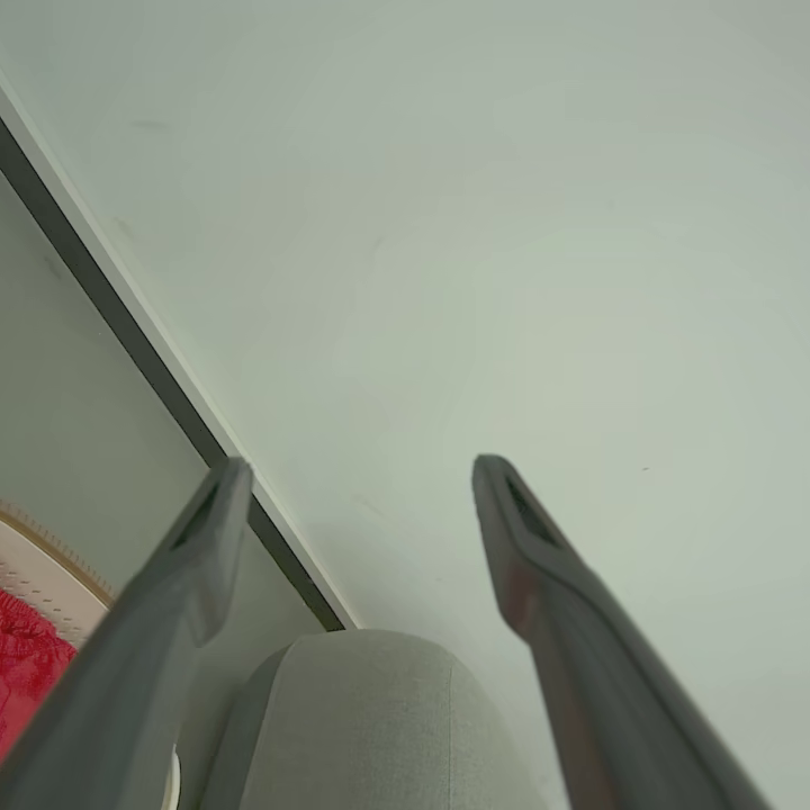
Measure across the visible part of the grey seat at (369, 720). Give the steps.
True span ~ 33.7 cm
Endpoints: (227, 720), (501, 720)
Apparent span = 501 - 227 = 274 px
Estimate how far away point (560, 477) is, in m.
0.772
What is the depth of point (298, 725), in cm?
62.9
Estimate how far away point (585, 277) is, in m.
0.610
